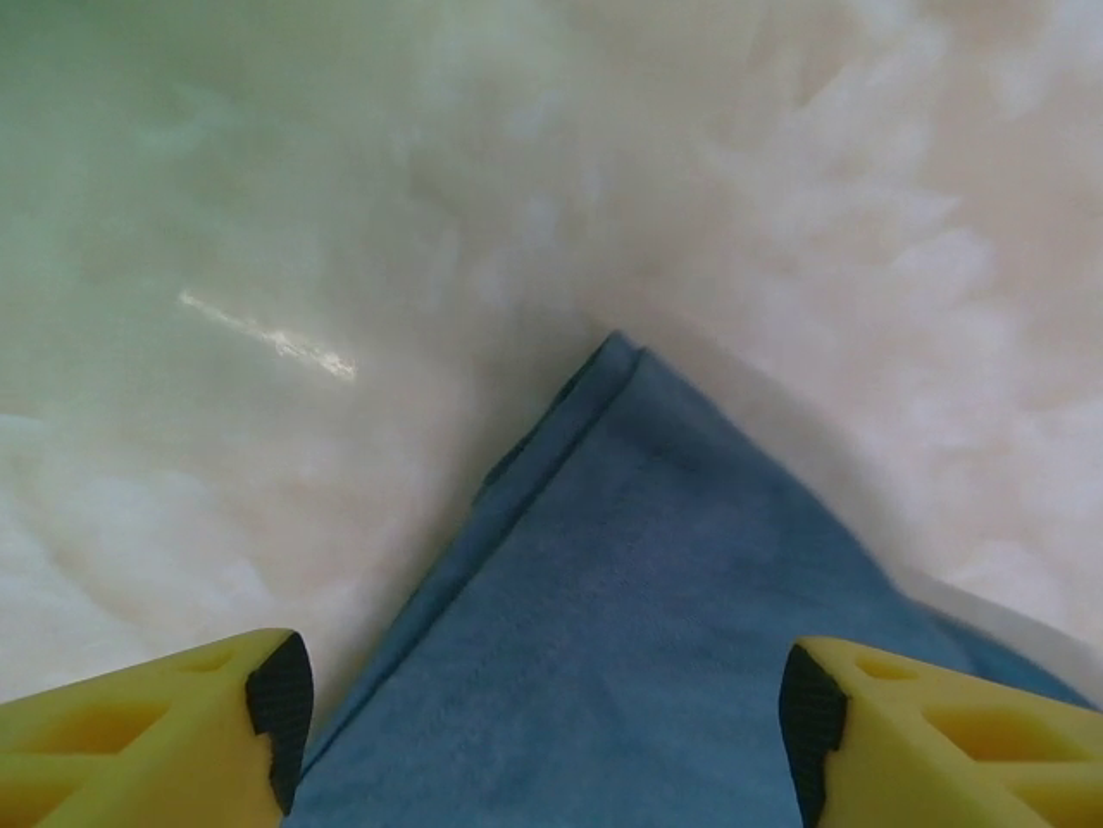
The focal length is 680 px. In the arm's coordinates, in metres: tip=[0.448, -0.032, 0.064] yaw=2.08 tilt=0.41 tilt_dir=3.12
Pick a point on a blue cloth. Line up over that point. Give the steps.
Blue cloth: at (579, 668)
Going straight down, the gripper lands at: (499, 571)
Error right in the image: about 0.016 m
Error up in the image: about -0.022 m
Image right, in the arm's axes = (cos(yaw), sin(yaw)) = (cos(2.08), sin(2.08)) = (-0.487, 0.873)
Image up, in the arm's axes = (-sin(yaw), cos(yaw)) = (-0.873, -0.487)
Move = error right * image right + error up * image up = 0.016 * (-0.487, 0.873) + (-0.022) * (-0.873, -0.487) = (0.011, 0.025) m
Target = tip + move = (0.448, -0.032) + (0.011, 0.025) = (0.459, -0.007) m
Distance to move = sqrt(0.011^2 + 0.025^2) = 0.027 m
Lined up to begin with (within 0.02 m)? 0.027 >= 0.02, so no
